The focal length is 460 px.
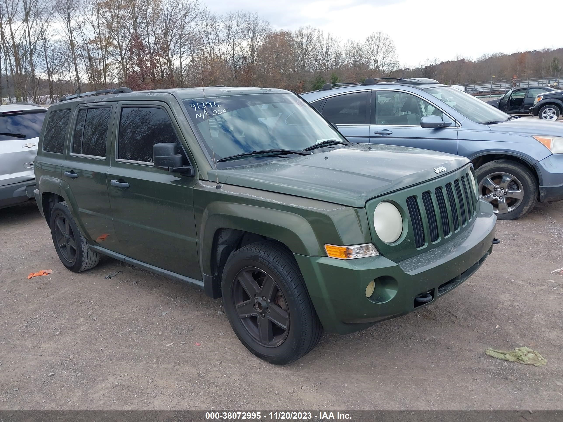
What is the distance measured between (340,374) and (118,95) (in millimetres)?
3131

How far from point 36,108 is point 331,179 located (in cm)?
752

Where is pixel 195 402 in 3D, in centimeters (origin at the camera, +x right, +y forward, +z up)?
(-54, 288, -120)

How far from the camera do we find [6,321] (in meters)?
4.21

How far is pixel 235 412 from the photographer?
276cm

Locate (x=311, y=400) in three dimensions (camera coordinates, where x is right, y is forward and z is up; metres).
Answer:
(0.18, 2.83, -1.16)

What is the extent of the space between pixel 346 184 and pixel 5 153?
6.77m

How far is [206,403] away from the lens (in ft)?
9.36

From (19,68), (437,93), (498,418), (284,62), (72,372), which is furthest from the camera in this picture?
(284,62)

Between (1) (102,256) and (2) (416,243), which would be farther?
(1) (102,256)

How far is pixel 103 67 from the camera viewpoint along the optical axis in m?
32.0

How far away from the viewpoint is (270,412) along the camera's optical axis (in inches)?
108

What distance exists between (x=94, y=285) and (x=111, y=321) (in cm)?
103

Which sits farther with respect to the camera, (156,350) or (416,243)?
(156,350)

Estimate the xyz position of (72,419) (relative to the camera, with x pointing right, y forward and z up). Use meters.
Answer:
(-1.27, 2.79, -1.27)

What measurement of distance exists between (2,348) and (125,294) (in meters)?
1.18

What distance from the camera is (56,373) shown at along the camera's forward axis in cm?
331

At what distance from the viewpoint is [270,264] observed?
9.55 ft

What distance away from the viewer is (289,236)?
278cm

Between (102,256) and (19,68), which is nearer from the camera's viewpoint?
(102,256)

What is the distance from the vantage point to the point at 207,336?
3.68 metres

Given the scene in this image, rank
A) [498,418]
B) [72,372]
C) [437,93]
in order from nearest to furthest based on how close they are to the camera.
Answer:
[498,418], [72,372], [437,93]

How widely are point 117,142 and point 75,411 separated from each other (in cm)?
228
